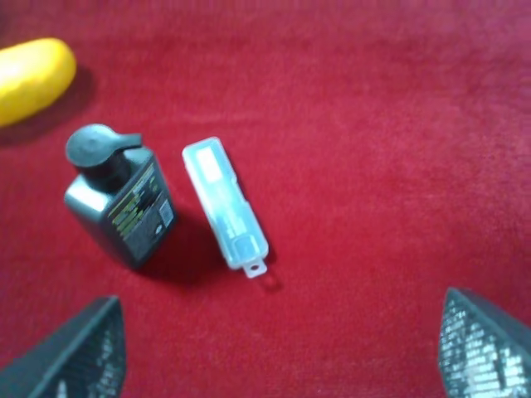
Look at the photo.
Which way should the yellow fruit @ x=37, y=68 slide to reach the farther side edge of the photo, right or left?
Right.

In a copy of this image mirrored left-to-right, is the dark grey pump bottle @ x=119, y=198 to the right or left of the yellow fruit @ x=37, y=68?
Left.

